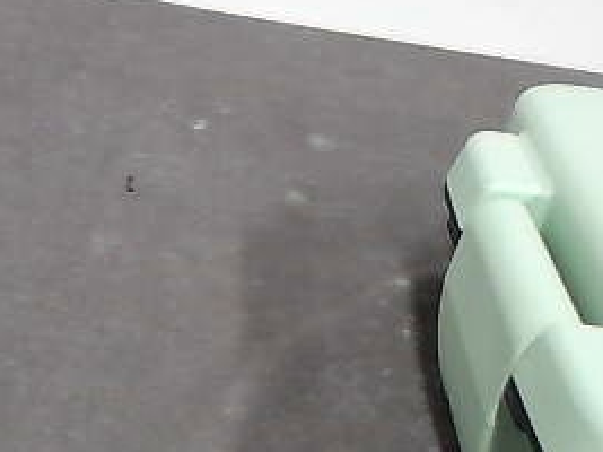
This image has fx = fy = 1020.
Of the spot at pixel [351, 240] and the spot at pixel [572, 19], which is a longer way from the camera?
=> The spot at pixel [572, 19].
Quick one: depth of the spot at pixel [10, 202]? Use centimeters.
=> Roughly 42 cm.
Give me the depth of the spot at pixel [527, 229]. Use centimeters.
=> Roughly 32 cm.
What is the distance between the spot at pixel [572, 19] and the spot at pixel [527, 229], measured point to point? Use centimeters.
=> Roughly 45 cm.
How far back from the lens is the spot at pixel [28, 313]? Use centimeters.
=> Roughly 35 cm.
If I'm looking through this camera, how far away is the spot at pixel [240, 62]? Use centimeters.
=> Roughly 62 cm.
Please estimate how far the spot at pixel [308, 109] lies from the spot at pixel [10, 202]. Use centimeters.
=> Roughly 21 cm.
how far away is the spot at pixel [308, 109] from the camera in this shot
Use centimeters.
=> Roughly 58 cm.
